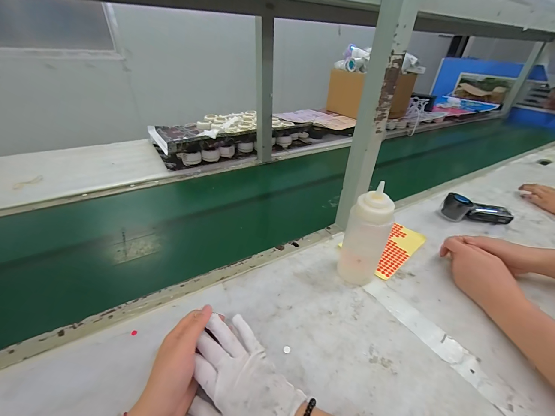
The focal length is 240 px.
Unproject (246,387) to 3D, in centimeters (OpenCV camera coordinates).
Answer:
(-3.3, 19.2, 26.2)

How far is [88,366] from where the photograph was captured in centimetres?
32.1

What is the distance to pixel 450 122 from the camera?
1.584 meters

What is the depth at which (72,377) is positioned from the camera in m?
0.310

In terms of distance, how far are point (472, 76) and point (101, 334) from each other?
2951mm

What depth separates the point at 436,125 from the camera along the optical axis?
151.2 cm

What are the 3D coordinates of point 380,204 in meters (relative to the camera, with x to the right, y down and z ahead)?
(0.156, -0.006, 0.369)

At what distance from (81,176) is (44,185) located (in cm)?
10.4

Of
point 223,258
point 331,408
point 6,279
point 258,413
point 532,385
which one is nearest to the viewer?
point 258,413

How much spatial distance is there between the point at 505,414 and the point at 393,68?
1.630ft

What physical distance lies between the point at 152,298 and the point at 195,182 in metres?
0.501

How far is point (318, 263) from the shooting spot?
1.606ft

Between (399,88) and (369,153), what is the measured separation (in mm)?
1042

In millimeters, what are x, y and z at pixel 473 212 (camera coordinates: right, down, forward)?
(497, 13, 619)

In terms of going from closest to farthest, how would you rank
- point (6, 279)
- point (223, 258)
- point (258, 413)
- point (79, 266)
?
point (258, 413), point (6, 279), point (79, 266), point (223, 258)

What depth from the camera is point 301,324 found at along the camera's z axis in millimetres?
384

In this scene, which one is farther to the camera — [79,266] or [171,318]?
[79,266]

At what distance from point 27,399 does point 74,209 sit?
22.14 inches

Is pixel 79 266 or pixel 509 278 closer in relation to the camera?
pixel 509 278

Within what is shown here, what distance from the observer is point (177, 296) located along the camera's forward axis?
0.421m

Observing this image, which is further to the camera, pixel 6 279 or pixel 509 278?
pixel 6 279

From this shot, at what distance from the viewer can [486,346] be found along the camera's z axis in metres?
0.364

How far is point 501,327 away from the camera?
374 mm
